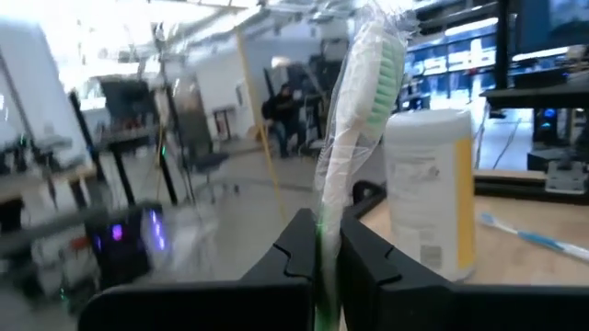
Operator: Depth of pixel (392, 162) from the viewer?
[1] 37 cm
[2] 74 cm
Robot: 1
Operator: How far away from the viewer does the plastic-wrapped toothbrush near (363, 83) sit?
[1] 10 cm
[2] 6 cm
Robot: 1
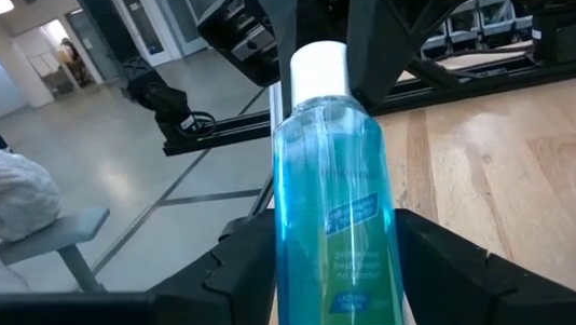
Operator: Depth of pixel (471, 301) from the viewer?
[1] 13 cm
[2] 3 cm
[3] 6 cm
[4] 2 cm
Robot: 3
Operator: How far away from the viewer does the teal bottle near (331, 200) sit?
[1] 2 cm
[2] 1 cm
[3] 9 cm
[4] 4 cm
Robot: 3
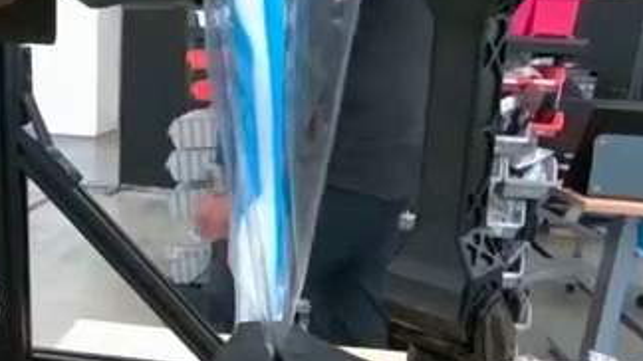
Operator: Depth of pixel (590, 203) from the viewer?
[1] 385 cm
[2] 200 cm
Robot: 2
Operator: How far away from the viewer does pixel (556, 300) sit?
[1] 318 cm
[2] 511 cm
[3] 197 cm
[4] 822 cm
Robot: 1
